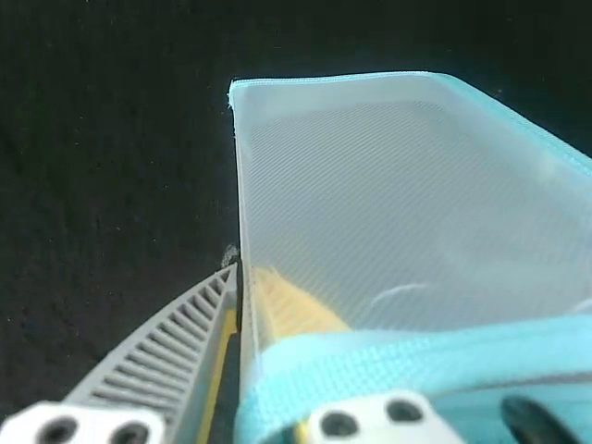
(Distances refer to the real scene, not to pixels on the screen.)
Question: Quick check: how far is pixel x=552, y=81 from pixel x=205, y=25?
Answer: 8.2 in.

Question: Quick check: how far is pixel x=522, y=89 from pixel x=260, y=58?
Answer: 6.2 in.

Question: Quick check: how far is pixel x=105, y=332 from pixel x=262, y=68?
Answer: 7.5 in.

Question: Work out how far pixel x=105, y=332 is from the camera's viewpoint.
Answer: 10.6 in.

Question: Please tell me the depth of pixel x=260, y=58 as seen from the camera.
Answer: 9.8 in.

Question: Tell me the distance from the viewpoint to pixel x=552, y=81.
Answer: 10.0 in.

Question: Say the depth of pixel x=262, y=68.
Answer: 9.8 in.

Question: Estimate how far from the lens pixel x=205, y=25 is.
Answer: 9.7 in.

